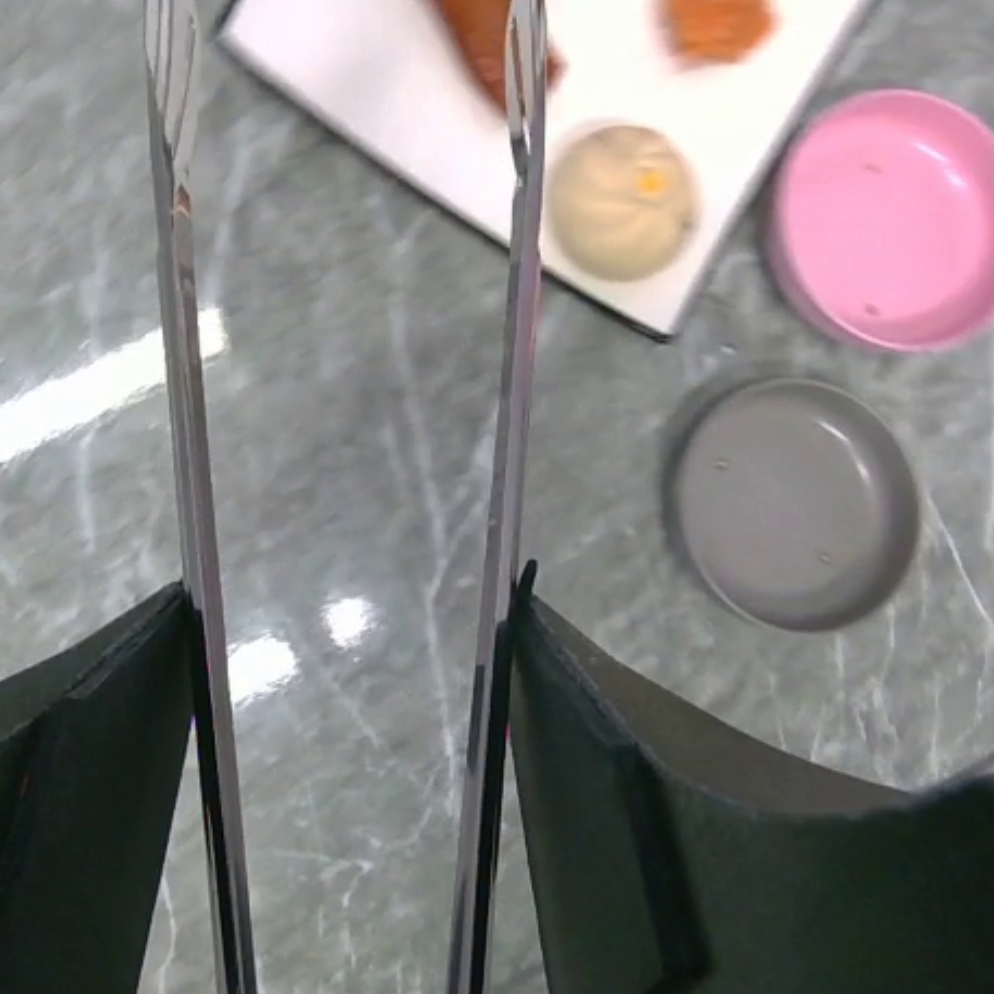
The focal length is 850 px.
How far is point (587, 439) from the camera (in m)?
0.377
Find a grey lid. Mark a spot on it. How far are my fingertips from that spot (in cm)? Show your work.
Where the fingertips would meet: pixel (351, 605), depth: about 14.9 cm
Grey lid: pixel (791, 482), depth: about 38.6 cm
Ahead = object depth - fingertip depth = 38.6 - 14.9 = 23.7 cm
Right of the fingertips: about 19.1 cm
Down from the fingertips: about -2.8 cm
Distance = sqrt(ahead^2 + right^2 + down^2) = sqrt(23.7^2 + 19.1^2 + (-2.8)^2) = 30.6 cm
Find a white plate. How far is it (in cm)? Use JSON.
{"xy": [357, 48], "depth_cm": 32.4}
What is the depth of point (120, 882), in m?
0.106
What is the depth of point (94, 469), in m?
0.346
